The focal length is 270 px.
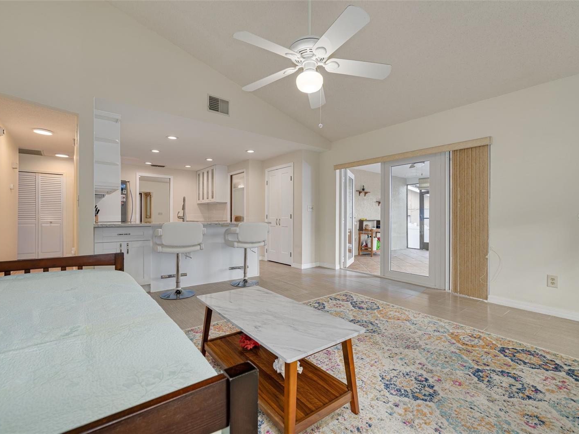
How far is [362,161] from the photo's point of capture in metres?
4.68

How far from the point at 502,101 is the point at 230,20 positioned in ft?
10.7

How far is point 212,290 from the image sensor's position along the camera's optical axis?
360 cm

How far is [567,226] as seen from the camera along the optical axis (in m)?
2.75

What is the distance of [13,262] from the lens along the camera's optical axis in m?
1.80

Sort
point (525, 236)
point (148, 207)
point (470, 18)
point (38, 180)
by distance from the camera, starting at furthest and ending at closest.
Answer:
point (148, 207) → point (38, 180) → point (525, 236) → point (470, 18)

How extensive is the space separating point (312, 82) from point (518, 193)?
2.77 metres

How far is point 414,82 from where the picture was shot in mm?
3279

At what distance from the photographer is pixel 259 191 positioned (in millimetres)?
6386

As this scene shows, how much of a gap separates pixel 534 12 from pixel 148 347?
11.7 feet

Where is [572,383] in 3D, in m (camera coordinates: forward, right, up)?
(1.68, 1.77, -1.04)

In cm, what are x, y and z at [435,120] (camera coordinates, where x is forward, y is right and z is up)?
(374, 204, 135)

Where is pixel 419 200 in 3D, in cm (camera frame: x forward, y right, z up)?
(413, 200, 25)

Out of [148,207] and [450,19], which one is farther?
[148,207]

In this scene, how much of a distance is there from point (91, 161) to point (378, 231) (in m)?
6.31

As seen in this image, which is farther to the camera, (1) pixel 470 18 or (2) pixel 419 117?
(2) pixel 419 117

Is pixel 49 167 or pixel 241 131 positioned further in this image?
pixel 49 167

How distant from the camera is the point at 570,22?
89.9 inches

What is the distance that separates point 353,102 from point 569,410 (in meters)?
3.72

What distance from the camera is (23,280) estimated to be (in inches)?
59.3

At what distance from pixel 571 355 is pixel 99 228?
459 cm

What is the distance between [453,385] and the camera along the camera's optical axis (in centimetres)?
164

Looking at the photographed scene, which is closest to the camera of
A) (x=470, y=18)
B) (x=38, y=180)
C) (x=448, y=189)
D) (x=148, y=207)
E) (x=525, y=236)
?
(x=470, y=18)
